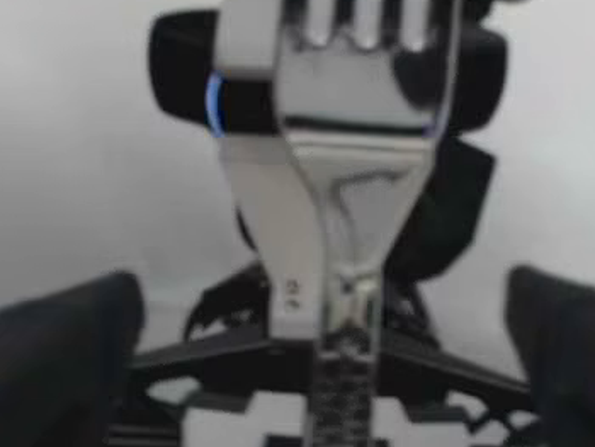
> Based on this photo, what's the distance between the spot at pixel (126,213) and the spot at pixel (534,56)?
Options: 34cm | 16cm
34cm
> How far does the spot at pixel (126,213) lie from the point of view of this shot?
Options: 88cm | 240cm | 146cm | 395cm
88cm
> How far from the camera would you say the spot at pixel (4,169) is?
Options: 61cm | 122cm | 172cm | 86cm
86cm
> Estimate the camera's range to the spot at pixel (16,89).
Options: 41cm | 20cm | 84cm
84cm
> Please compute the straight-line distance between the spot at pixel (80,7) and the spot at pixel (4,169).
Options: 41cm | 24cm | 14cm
14cm
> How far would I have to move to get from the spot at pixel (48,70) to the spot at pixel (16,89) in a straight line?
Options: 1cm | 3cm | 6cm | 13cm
3cm
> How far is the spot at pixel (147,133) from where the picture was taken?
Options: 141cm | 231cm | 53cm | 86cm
86cm
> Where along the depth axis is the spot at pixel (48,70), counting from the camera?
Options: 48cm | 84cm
84cm
